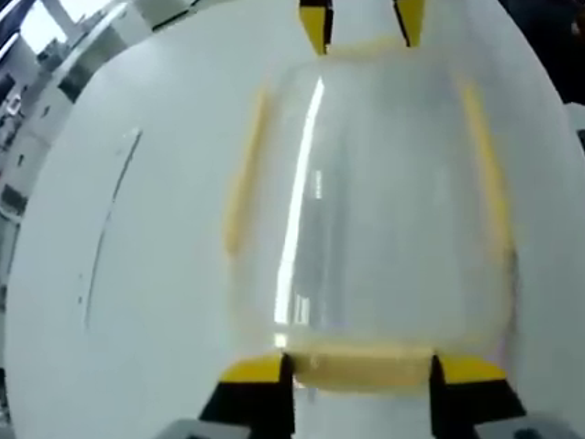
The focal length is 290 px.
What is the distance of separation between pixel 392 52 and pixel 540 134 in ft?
0.639

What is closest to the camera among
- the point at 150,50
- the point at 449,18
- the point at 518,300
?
the point at 518,300

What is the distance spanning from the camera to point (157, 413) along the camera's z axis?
0.712ft

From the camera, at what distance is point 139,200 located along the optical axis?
1.098 ft

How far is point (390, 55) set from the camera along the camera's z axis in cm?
29.1

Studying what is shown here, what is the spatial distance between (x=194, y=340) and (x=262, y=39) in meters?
0.424

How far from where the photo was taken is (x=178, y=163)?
33.2cm

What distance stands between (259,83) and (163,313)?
28.7cm

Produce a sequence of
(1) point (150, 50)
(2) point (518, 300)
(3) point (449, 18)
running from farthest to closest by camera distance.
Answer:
(1) point (150, 50) > (3) point (449, 18) > (2) point (518, 300)

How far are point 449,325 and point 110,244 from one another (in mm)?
386

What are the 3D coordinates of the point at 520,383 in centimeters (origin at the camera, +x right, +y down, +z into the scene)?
(15.0, 11.7, 12.9)

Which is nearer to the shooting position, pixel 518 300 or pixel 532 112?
pixel 518 300

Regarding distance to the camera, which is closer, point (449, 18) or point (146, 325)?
point (146, 325)

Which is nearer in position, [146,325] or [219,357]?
[219,357]

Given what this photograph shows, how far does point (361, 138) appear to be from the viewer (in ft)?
0.830

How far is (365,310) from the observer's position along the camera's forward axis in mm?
193

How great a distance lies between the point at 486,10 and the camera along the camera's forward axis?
28.7cm

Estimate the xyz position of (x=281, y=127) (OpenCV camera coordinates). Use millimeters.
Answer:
(-14, -95, 293)

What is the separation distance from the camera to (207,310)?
0.784ft

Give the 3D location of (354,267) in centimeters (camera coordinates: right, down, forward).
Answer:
(4.5, 3.6, 20.8)

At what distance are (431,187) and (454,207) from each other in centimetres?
2.5

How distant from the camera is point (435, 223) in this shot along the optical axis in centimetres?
19.7

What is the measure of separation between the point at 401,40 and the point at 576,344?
1.244ft
